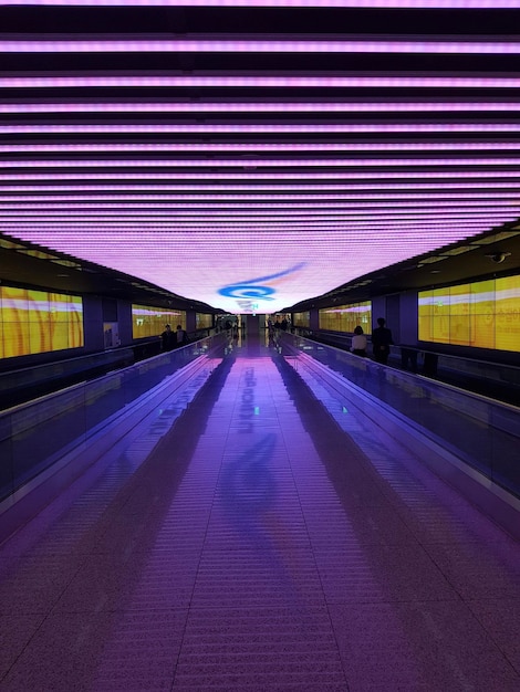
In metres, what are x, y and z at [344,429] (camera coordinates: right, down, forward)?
(1.38, 1.36, 7.52)

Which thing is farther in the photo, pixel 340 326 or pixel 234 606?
pixel 340 326

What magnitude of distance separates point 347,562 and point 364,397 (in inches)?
245

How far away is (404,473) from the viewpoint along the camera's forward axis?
5270 millimetres

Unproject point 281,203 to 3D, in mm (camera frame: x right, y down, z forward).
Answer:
(294, -1935, 6289)

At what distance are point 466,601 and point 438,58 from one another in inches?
141

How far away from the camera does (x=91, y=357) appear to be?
15.3 meters

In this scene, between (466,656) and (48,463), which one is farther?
(48,463)

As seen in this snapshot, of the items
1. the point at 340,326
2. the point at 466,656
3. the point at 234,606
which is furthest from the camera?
the point at 340,326

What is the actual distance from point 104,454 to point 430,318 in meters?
20.4

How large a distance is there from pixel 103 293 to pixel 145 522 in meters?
20.2

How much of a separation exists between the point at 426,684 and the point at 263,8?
3680 mm

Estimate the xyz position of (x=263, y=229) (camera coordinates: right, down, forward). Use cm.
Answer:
(7, -200, 792)

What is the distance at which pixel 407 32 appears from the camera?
2887 millimetres

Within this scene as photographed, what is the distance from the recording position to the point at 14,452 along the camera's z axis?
13.6ft

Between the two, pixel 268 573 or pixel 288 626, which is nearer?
pixel 288 626

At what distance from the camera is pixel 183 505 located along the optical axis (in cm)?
442

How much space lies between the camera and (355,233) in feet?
27.7

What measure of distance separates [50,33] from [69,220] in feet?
14.5

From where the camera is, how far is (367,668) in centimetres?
229

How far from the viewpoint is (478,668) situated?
2.27 meters

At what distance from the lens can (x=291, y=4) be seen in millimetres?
2566

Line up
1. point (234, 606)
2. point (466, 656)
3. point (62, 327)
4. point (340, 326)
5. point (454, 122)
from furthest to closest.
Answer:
point (340, 326) → point (62, 327) → point (454, 122) → point (234, 606) → point (466, 656)
